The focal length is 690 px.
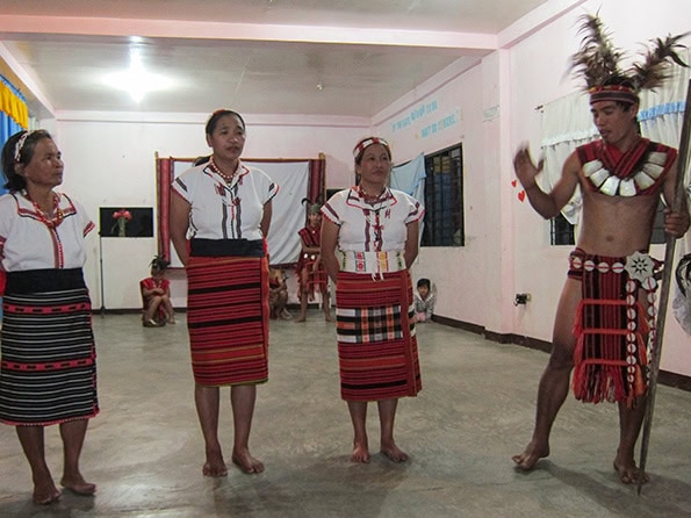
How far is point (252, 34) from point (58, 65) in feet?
9.56

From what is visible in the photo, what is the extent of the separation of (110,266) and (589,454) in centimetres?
894

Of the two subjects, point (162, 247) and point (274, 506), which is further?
point (162, 247)

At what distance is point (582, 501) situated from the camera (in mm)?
2514

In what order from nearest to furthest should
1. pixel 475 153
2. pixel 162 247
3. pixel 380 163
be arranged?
pixel 380 163
pixel 475 153
pixel 162 247

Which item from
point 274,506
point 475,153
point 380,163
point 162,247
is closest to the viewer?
point 274,506

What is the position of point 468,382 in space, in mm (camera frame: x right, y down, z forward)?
(865, 869, 4870)

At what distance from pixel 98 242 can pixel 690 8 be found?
8.74 m

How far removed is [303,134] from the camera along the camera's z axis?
36.7 ft

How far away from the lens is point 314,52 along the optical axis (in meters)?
7.34

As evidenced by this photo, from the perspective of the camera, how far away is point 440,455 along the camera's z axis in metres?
3.12

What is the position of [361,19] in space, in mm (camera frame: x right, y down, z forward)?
(148, -2182, 6294)

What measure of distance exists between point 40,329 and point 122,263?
8.49 meters

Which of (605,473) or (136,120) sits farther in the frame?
(136,120)

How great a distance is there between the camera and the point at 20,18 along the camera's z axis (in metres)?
6.13

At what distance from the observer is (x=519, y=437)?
3417mm

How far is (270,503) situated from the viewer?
2.54 meters

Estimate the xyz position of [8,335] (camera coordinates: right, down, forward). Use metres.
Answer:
(-1.23, 0.28, 2.53)

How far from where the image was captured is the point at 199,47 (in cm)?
683

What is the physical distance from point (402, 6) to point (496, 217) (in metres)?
2.30

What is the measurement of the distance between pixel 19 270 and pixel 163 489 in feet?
3.30

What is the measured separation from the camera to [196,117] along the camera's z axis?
1081 cm
